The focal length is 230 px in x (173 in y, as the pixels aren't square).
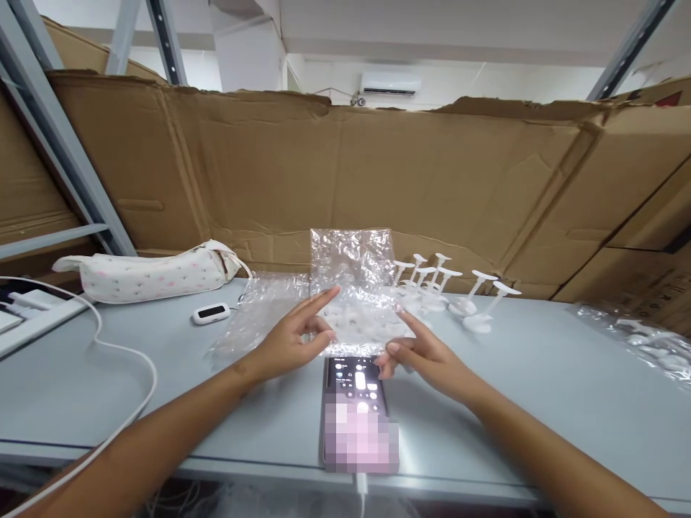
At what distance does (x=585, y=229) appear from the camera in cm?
50.4

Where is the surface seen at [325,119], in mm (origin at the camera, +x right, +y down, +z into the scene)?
(-36, -316, 387)

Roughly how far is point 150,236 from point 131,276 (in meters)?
0.19

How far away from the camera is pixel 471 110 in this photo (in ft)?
1.27

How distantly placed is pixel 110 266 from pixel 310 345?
403 millimetres

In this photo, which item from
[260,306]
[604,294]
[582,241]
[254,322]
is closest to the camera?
[254,322]

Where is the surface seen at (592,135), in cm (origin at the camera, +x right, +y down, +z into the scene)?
(39.6, -26.5, 40.7)

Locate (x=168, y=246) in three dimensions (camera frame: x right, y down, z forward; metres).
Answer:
(-0.441, -0.040, 0.527)

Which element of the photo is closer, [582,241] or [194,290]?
[194,290]

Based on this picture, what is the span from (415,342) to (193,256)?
426mm

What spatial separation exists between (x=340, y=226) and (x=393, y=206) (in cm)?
12.5

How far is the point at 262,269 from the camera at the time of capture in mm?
551

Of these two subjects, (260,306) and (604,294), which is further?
(604,294)

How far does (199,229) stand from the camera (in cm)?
50.3

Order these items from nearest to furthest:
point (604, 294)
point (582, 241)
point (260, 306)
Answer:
point (260, 306), point (582, 241), point (604, 294)

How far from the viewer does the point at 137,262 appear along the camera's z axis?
0.38 m

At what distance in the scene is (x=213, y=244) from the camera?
17.67 inches

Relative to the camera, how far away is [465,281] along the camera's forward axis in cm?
59.2

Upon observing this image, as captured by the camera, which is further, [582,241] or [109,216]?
[582,241]

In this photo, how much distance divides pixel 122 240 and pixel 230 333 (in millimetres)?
397

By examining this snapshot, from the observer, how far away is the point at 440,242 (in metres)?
0.54

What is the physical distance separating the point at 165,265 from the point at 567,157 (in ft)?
2.49

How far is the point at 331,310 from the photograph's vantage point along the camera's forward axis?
0.42 m
